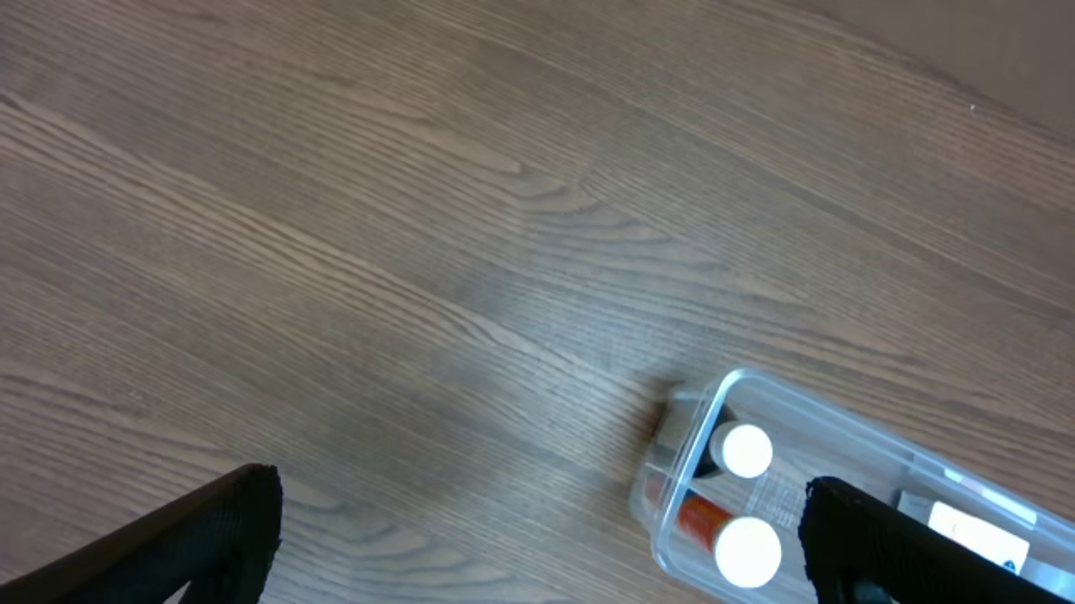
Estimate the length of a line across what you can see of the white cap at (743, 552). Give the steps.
Actual size ≈ 3.5 cm
Edges: (714, 552), (781, 552)
Apparent size = 781 − 714 = 67 px
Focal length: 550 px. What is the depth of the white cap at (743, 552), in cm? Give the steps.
Distance = focal length × actual size / apparent size = 550 × 3.5 / 67 = 28.7 cm
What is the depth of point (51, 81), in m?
0.39
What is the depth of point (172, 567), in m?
0.07
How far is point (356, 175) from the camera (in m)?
0.41
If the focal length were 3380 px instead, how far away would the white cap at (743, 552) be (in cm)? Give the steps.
Distance = focal length × actual size / apparent size = 3380 × 3.5 / 67 = 176.6 cm
